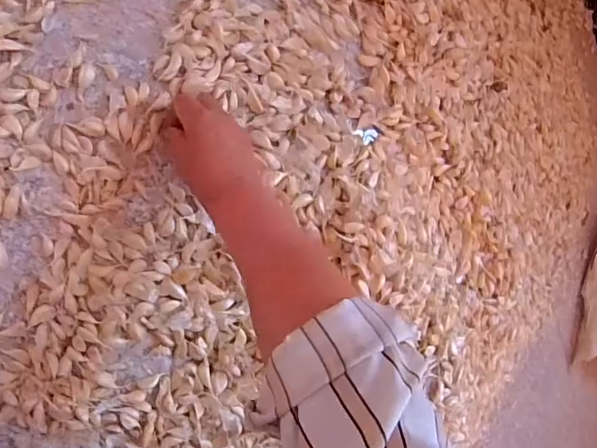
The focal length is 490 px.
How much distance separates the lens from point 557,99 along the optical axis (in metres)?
0.827

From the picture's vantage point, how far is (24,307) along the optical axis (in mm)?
386

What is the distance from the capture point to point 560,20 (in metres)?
0.842

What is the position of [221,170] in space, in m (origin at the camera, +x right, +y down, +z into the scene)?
(-0.060, -0.042, 0.383)

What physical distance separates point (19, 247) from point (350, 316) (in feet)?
0.964

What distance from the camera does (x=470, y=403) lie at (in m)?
0.649

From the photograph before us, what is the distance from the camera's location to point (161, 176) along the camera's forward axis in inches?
17.71

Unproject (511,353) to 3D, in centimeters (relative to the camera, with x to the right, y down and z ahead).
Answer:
(37.8, 21.0, 77.2)

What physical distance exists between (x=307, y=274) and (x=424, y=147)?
35.2 centimetres

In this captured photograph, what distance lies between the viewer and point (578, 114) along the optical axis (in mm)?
869

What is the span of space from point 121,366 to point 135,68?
28.9cm

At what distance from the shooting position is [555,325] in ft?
2.879

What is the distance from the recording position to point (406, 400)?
0.257m

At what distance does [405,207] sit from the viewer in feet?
1.910

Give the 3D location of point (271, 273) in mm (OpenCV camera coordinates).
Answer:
(-18, 34, 336)
